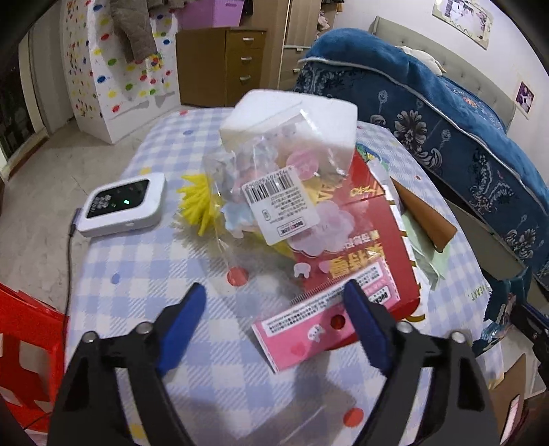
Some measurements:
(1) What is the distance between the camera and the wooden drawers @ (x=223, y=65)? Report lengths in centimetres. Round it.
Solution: 93
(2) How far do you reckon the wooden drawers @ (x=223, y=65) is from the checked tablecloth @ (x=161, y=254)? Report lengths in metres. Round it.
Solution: 1.28
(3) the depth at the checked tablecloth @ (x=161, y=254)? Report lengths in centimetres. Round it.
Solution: 15
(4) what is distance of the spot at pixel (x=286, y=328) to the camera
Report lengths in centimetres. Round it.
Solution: 11
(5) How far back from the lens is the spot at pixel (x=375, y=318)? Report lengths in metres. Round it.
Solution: 0.08
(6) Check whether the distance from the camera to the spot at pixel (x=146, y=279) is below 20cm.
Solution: yes
